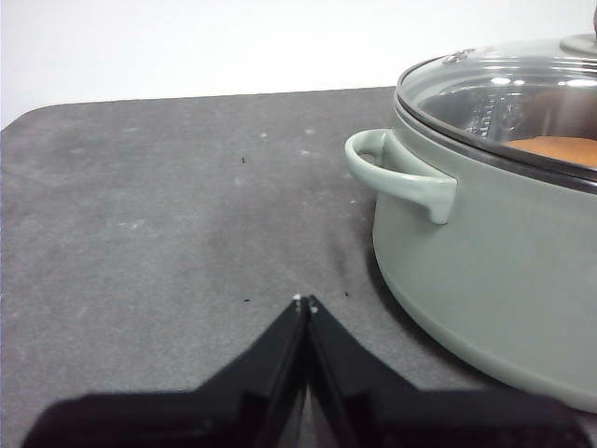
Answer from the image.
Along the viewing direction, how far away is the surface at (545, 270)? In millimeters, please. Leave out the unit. 181
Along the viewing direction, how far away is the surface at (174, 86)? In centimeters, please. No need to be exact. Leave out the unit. 71
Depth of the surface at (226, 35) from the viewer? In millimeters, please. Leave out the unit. 684
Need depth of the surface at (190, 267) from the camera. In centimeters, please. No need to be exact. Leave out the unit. 34
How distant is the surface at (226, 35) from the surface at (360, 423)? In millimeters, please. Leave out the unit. 720
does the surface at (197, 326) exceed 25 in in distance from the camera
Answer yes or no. no
